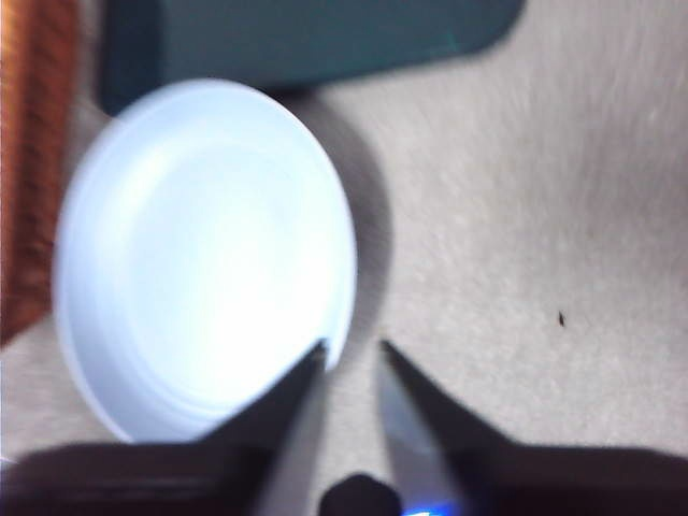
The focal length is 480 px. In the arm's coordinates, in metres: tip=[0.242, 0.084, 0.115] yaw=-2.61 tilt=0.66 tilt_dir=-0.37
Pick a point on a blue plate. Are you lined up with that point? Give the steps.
Blue plate: at (194, 248)
Spot straight below the gripper: (455, 351)
Offset right in the image ≈ -0.151 m
Offset up in the image ≈ 0.054 m
Image right, in the arm's axes = (cos(yaw), sin(yaw)) = (cos(-2.61), sin(-2.61)) = (-0.862, -0.507)
Image up, in the arm's axes = (-sin(yaw), cos(yaw)) = (0.507, -0.862)
Move = offset right × image right + offset up × image up = -0.151 × (-0.862, -0.507) + 0.054 × (0.507, -0.862) = (0.158, 0.030) m
New position = tip + move = (0.242, 0.084) + (0.158, 0.030) = (0.400, 0.114) m
Distance to move = √(0.158² + 0.030²) = 0.161 m
Lined up (within 0.02 m)? 0.161 ≥ 0.02, so no
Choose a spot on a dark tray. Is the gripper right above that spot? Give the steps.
Dark tray: at (321, 42)
Spot straight below the gripper: (455, 351)
Offset right in the image ≈ -0.064 m
Offset up in the image ≈ 0.156 m
Image right, in the arm's axes = (cos(yaw), sin(yaw)) = (cos(-2.61), sin(-2.61)) = (-0.862, -0.507)
Image up, in the arm's axes = (-sin(yaw), cos(yaw)) = (0.507, -0.862)
Move = offset right × image right + offset up × image up = -0.064 × (-0.862, -0.507) + 0.156 × (0.507, -0.862) = (0.134, -0.102) m
New position = tip + move = (0.242, 0.084) + (0.134, -0.102) = (0.376, -0.018) m
Distance to move = √(0.134² + (-0.102)²) = 0.168 m
Lined up (within 0.02 m)? 0.168 ≥ 0.02, so no
